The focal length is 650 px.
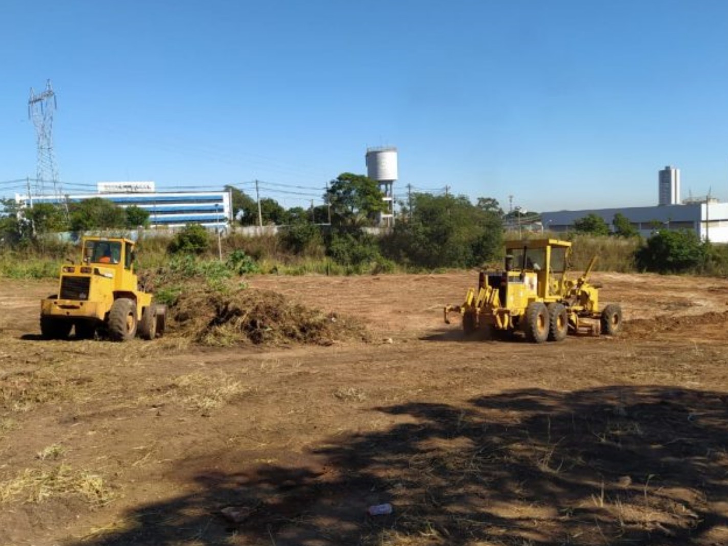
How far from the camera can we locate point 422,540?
412cm

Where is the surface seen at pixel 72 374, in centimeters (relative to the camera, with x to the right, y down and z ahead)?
(-452, 157, 993)

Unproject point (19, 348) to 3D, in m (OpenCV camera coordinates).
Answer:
(-6.79, 1.48, 12.60)

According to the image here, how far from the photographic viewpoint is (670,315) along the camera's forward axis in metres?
19.4

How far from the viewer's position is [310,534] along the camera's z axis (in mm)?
4317

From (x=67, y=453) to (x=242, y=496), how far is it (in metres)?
2.13

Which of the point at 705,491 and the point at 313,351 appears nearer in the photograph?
the point at 705,491

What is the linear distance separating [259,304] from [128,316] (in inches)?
109

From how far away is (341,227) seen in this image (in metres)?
47.5

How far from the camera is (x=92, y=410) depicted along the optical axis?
7727mm

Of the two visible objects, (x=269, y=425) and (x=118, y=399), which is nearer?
(x=269, y=425)

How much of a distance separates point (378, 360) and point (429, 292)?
1643 centimetres

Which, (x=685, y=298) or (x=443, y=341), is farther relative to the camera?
(x=685, y=298)

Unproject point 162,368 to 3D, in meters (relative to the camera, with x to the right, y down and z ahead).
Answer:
(-3.32, 1.57, 10.58)

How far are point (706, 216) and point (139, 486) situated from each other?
7613 centimetres

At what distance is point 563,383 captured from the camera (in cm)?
873

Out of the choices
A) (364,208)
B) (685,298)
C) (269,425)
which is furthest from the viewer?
(364,208)

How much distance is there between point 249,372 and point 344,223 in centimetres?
3822

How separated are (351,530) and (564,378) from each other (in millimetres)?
5566

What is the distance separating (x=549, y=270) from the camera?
14.6 meters

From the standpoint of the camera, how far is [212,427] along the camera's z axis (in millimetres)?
6968

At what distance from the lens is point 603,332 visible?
50.1 feet

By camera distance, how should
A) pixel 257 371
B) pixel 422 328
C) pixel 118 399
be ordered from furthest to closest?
pixel 422 328
pixel 257 371
pixel 118 399
